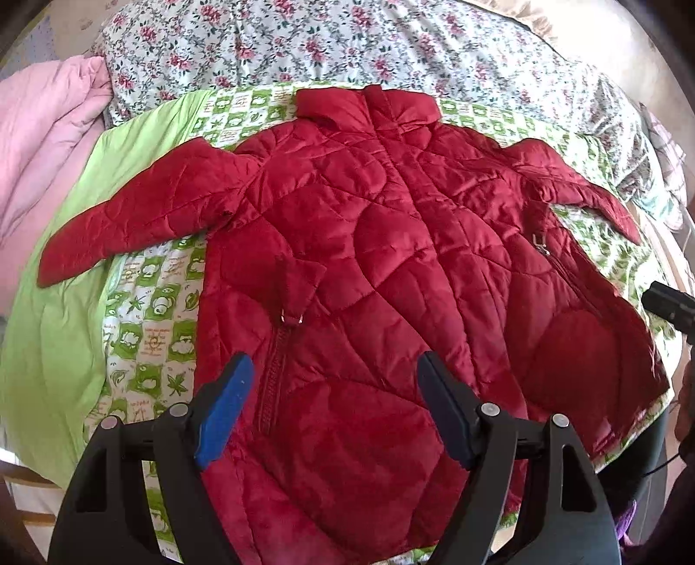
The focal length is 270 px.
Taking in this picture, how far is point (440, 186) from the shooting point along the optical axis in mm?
308

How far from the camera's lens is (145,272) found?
27.0cm

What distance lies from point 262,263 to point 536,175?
1.391 ft

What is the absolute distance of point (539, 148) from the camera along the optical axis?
0.33 m

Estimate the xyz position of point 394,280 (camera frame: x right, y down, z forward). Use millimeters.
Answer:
(52, -4, 232)

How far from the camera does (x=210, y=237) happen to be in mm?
272

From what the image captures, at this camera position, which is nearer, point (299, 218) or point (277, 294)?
point (277, 294)

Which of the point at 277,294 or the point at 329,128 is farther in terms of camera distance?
the point at 329,128

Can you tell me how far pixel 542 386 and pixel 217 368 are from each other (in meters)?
0.29

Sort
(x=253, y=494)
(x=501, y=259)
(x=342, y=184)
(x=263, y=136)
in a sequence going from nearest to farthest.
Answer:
(x=253, y=494) → (x=501, y=259) → (x=342, y=184) → (x=263, y=136)

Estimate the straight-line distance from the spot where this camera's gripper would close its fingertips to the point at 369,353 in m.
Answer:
0.08

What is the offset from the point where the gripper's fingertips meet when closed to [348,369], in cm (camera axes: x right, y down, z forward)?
(1.1, 3.0, 6.5)

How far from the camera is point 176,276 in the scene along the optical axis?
266 mm

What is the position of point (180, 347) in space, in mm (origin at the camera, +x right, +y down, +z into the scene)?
(-152, 62, 228)

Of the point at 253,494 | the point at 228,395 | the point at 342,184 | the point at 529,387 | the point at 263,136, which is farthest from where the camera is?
the point at 263,136

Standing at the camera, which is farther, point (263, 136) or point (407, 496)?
point (263, 136)

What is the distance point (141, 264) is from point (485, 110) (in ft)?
2.37

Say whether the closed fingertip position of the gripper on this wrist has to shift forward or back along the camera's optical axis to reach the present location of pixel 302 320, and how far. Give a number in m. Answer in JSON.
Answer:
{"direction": "forward", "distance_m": 0.085}

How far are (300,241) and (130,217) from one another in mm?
232

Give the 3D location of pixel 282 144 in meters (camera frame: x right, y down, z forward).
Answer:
(-0.075, -0.203, 0.347)

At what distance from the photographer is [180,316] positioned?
0.801ft

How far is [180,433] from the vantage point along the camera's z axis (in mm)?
60

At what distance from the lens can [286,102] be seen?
418mm

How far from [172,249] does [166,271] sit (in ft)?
0.10

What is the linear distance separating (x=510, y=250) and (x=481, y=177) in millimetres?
124

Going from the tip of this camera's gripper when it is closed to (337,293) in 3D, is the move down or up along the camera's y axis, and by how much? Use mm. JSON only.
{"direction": "up", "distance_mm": 27}

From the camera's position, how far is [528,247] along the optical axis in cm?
25.7
